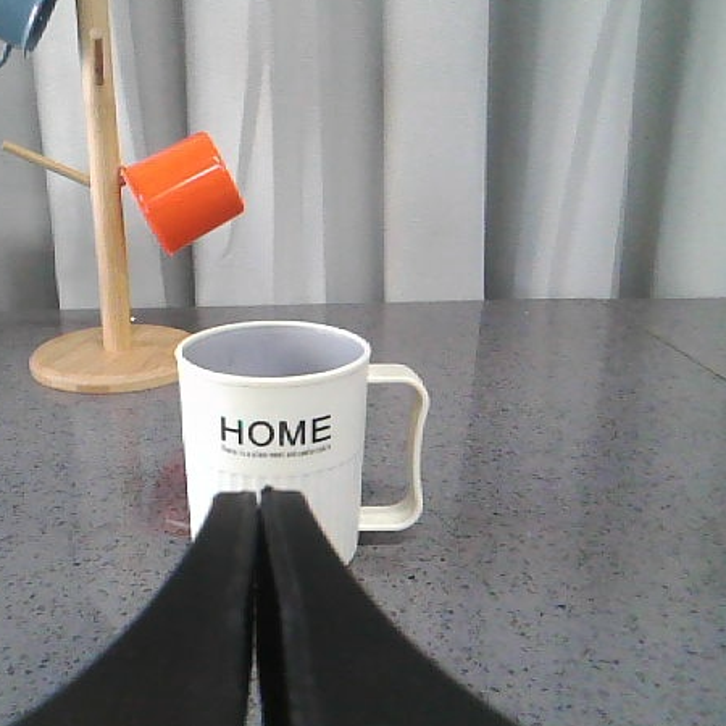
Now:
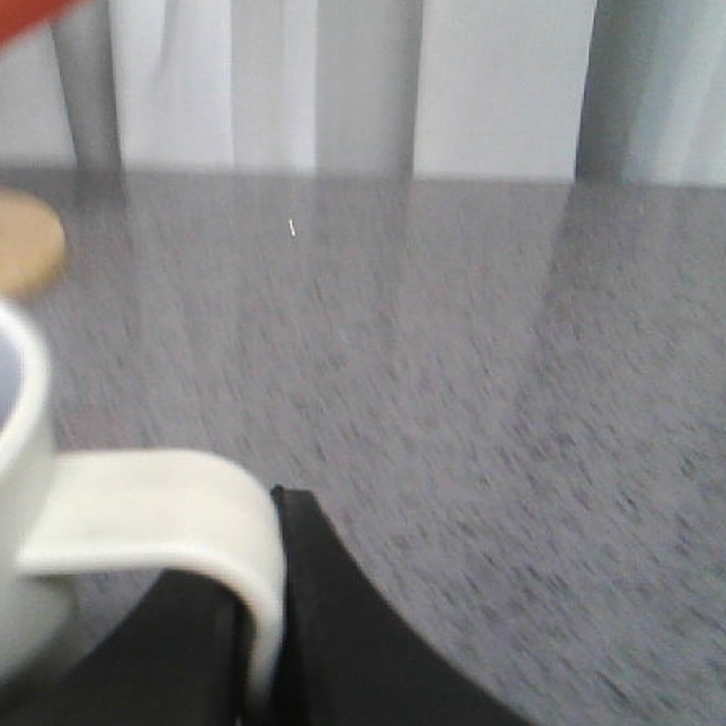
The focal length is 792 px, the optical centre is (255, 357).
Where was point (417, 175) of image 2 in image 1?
[387, 302]
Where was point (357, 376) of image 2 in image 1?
[399, 395]
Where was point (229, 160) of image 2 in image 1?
[271, 298]
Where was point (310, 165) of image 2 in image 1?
[322, 298]
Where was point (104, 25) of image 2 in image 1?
hidden
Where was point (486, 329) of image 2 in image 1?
[456, 372]
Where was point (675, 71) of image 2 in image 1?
[532, 234]
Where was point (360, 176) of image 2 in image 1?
[355, 304]
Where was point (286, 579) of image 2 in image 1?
moved
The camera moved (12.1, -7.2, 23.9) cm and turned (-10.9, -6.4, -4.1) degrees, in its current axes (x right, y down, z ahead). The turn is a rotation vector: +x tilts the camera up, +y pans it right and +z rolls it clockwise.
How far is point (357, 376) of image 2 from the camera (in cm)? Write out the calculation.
Same point in image 1: (399, 395)
Lens distortion: small
Without the rotation = (399, 395) rotated by (10.9, 6.4, 4.1) degrees = (497, 256)
Shift in x = 497 - 357 = 140 px
Pixels from centre = 497 - 255 = 242 px
Depth = (focal length * move right - pixels from centre * move ahead) / shift = (792 * 12.1 - 242 * 23.9) / 140 = (9583.2 - 5783.8) / 140 = 3799.4 / 140 = 27.1 cm
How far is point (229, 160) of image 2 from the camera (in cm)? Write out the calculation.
Same point in image 1: (271, 298)
Lens distortion: small
Without the rotation = (271, 298) rotated by (10.9, 6.4, 4.1) degrees = (372, 146)
Shift in x = 372 - 229 = 143 px
Pixels from centre = 372 - 255 = 117 px
Depth = (focal length * move right - pixels from centre * move ahead) / shift = (792 * 12.1 - 117 * 23.9) / 143 = (9583.2 - 2796.3) / 143 = 6786.9 / 143 = 47.5 cm
